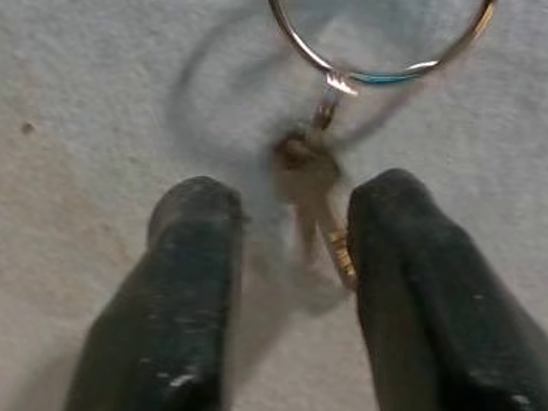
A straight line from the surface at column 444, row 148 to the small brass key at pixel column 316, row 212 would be 3cm long.
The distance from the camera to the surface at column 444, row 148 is 11cm.
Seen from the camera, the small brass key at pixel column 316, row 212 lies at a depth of 12cm.
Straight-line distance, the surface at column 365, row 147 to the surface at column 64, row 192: 8cm.
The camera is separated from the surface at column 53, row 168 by 15cm.
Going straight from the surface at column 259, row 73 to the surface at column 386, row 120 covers 3cm.
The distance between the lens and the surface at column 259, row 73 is 12cm.
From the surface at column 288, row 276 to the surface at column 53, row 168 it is 7cm.
